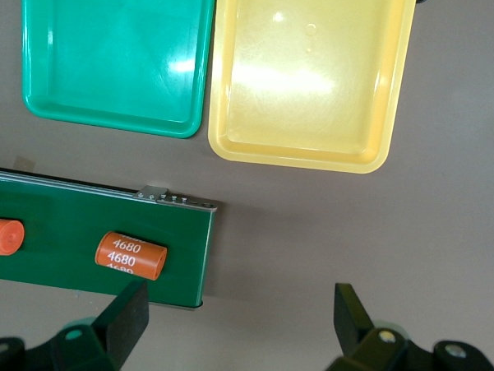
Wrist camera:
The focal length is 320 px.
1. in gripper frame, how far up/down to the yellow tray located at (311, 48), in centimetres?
20.7 centimetres up
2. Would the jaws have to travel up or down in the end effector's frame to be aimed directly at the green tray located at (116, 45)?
up
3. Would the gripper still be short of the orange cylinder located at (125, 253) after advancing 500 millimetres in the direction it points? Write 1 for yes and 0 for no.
0
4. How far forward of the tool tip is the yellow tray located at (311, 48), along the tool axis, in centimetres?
about 32.1 centimetres
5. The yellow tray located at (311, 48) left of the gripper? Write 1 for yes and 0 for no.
0
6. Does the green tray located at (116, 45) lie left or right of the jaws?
left
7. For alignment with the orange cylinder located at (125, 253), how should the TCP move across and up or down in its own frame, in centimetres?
17.5 centimetres to the left, 7.6 centimetres down
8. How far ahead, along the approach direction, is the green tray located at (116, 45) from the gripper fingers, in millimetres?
about 319 millimetres
